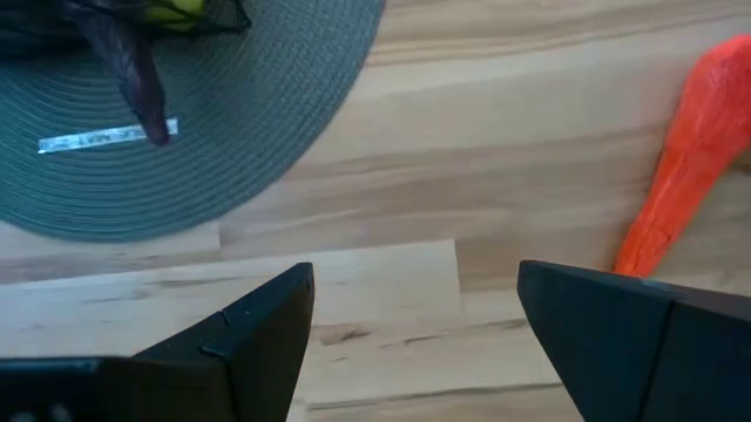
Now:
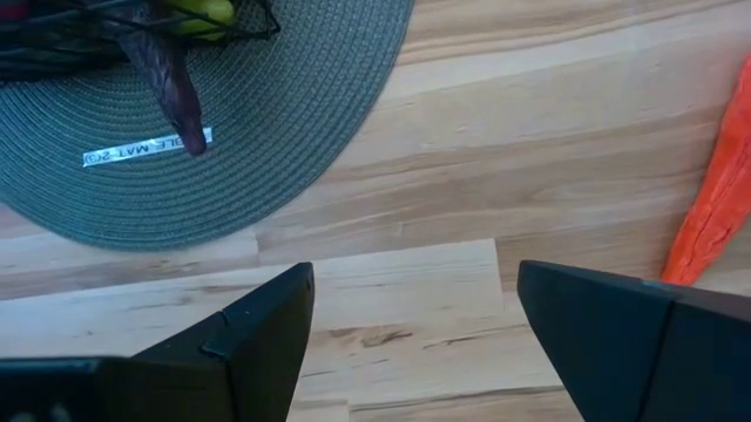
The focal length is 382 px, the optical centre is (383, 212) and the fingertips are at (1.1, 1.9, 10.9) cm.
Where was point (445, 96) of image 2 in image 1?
[410, 99]
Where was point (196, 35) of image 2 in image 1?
[163, 24]
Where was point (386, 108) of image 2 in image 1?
[353, 108]
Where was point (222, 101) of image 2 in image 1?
[189, 93]
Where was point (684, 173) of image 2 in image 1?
[631, 183]
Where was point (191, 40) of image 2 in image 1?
[159, 30]
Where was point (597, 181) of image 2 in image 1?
[553, 187]
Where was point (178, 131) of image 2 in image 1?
[140, 120]
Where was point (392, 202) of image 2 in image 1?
[357, 200]
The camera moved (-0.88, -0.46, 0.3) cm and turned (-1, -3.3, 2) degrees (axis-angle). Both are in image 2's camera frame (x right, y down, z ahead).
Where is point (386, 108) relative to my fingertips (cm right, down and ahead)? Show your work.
Same point in image 1: (353, 108)
Lens distortion: small
Corrected for the turn = (353, 108) rotated by (1, 3.3, -2) degrees = (371, 102)
Shift in x = 371 − 386 = -15 px
Pixels from centre = 371 − 383 = -12 px
Depth = (focal length × move right − pixels from centre × move ahead) / shift = (382 × (-0.88) − (-12) × 0.3) / (-15) = (-336.16 − (-3.6)) / (-15) = -332.56 / (-15) = 22.2 cm
Right of the camera = (x − centre x) × depth / focal length = (386 − 383) × 22.2 / 382 = 0.2 cm
Down from the camera = (y − centre y) × depth / focal length = (108 − 212) × 22.2 / 382 = -6.0 cm
Offset = (right, down, depth) − fingertips = (0.2, -6.0, 22.2) − (1.1, 1.9, 10.9) = (-0.9, -7.9, 11.3) cm
Between the fingers? no
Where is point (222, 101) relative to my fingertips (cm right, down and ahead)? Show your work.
Same point in image 1: (189, 93)
Lens distortion: small, but there's too little parallax to triangulate reliably
Depth by eye ≈ 23.9 cm
Right of the camera = (x − centre x) × depth / focal length = (222 − 383) × 23.9 / 382 = -10.1 cm
Down from the camera = (y − centre y) × depth / focal length = (101 − 212) × 23.9 / 382 = -6.9 cm
Offset = (right, down, depth) − fingertips = (-10.1, -6.9, 23.9) − (1.1, 1.9, 10.9) = (-11.2, -8.8, 13.0) cm
Between the fingers? no
